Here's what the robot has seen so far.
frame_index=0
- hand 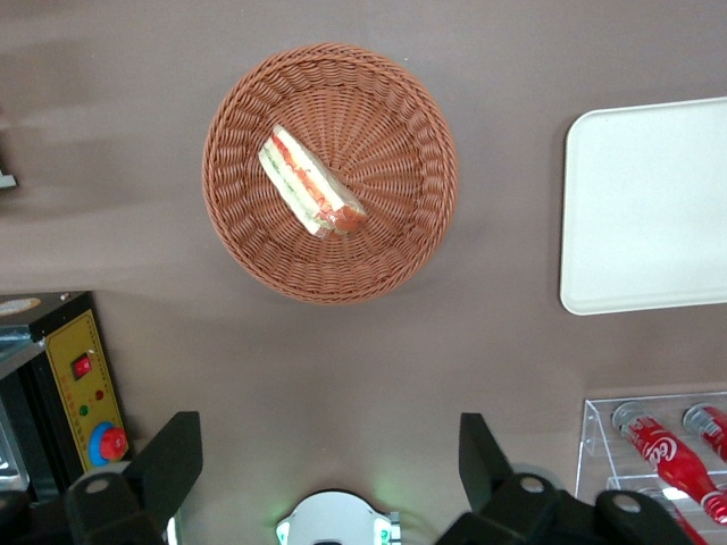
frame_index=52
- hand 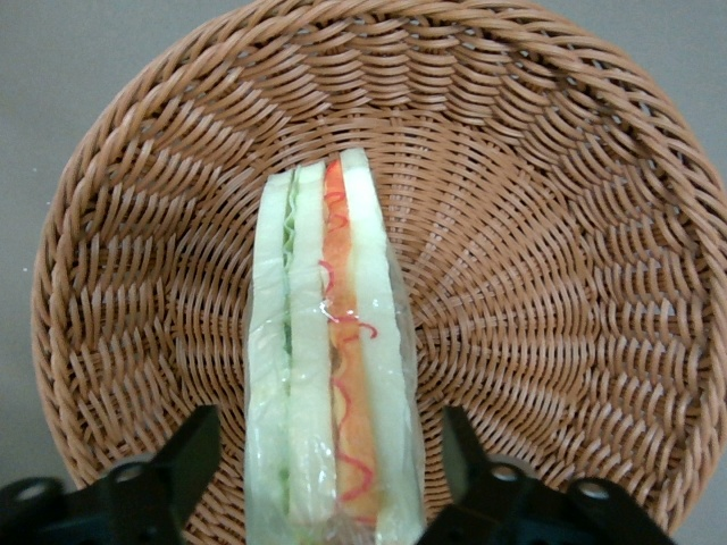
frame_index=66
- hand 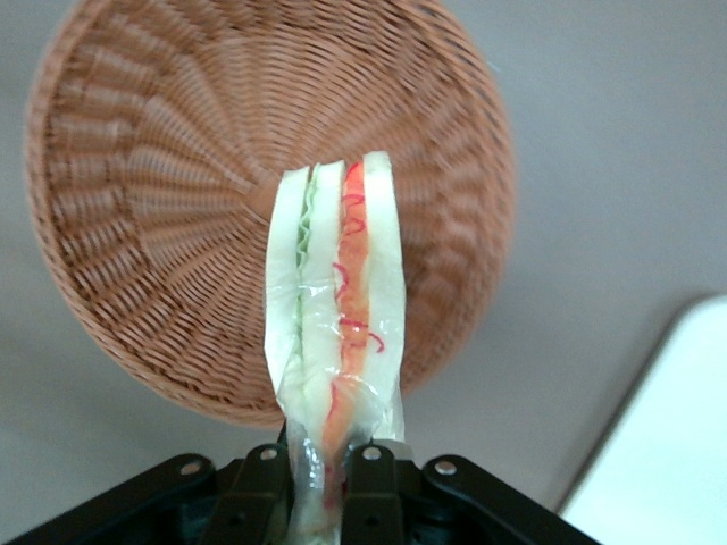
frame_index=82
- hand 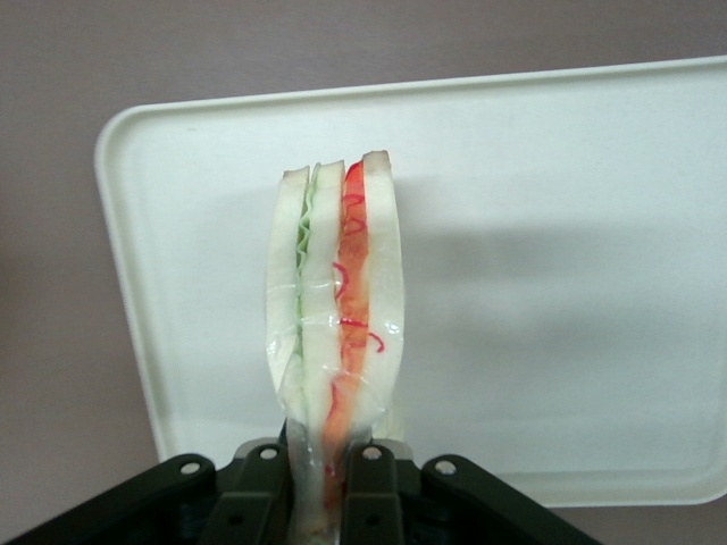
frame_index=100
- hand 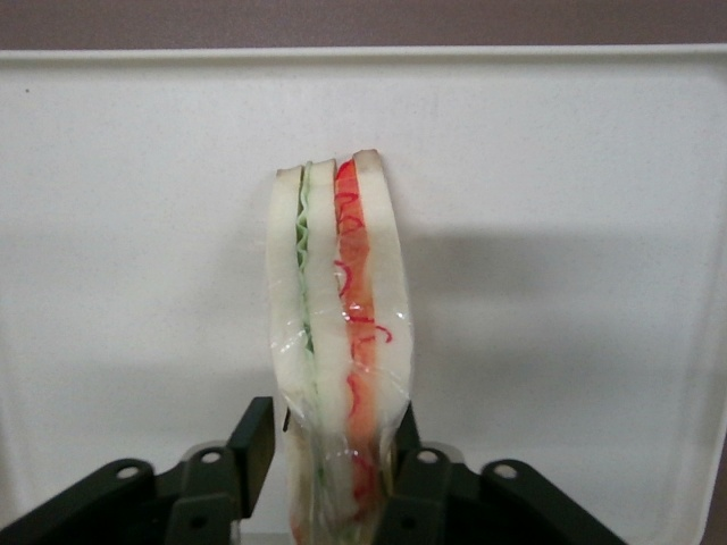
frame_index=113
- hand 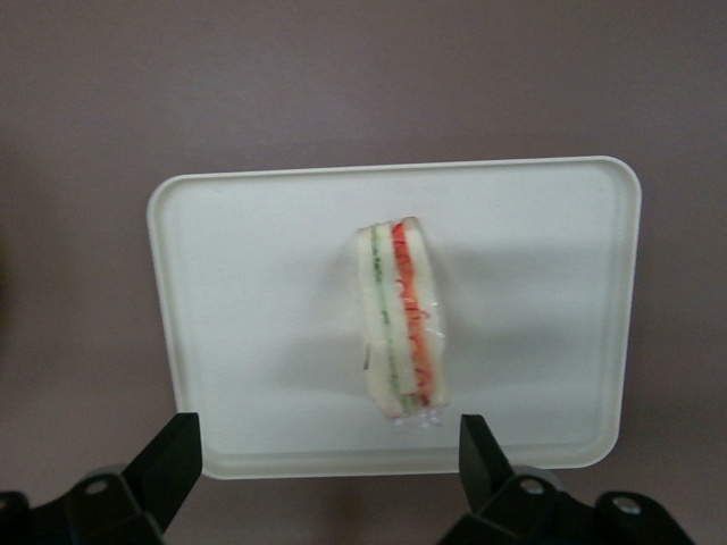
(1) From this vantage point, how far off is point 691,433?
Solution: 38.4 cm
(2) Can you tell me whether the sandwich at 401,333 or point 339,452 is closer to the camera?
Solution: the sandwich at 401,333
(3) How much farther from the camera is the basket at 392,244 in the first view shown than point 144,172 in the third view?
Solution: 26.2 cm
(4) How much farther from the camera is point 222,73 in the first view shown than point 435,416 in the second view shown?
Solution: 28.8 cm
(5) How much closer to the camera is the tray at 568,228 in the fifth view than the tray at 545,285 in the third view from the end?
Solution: 5.9 cm
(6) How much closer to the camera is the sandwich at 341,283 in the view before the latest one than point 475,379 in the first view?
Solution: 50.0 cm
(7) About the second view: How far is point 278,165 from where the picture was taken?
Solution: 20.8 cm
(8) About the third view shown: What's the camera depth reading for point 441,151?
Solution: 27.5 cm
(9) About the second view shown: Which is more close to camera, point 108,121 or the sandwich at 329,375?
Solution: the sandwich at 329,375
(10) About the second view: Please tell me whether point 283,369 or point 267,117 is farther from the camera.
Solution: point 267,117
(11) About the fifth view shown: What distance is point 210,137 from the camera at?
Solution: 19.5 cm
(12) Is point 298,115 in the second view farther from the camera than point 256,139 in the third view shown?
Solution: no
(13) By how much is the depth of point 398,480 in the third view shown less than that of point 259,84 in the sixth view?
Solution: 21.5 cm
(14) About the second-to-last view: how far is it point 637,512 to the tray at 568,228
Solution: 16.4 cm
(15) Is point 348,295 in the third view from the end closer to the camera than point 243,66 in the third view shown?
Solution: yes
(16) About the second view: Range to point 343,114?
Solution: 20.4 cm
